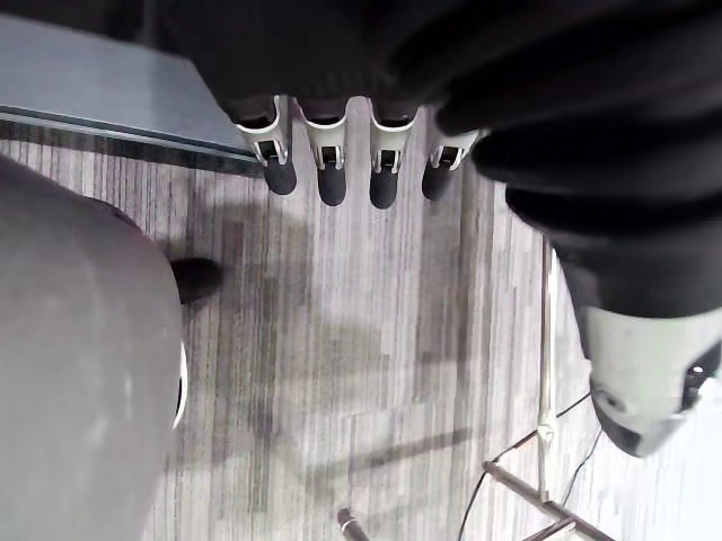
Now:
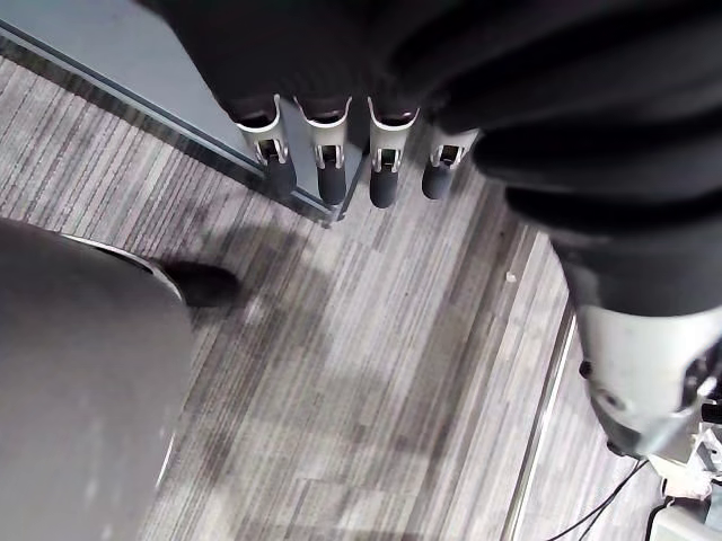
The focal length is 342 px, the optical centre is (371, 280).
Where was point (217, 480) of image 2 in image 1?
[270, 444]
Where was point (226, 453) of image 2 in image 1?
[270, 419]
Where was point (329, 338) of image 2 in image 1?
[327, 288]
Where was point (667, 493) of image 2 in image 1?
hidden
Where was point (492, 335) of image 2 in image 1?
[482, 231]
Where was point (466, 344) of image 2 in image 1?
[460, 248]
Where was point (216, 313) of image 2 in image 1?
[209, 303]
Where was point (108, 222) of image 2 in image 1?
hidden
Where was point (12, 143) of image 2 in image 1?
out of view
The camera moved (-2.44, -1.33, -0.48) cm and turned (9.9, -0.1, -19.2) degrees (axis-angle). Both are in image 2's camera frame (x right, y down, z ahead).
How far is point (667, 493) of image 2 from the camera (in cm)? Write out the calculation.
Same point in image 1: hidden, so can't triangulate
Estimated depth: about 130.1 cm
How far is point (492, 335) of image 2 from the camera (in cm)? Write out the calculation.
Same point in image 1: (482, 231)
Lens distortion: small
Without the rotation = (482, 231) rotated by (-9.9, 0.1, 19.2) degrees = (483, 329)
Disparity in x = 483 - 492 = -9 px, too small to triangulate
Estimated depth: about 85.1 cm
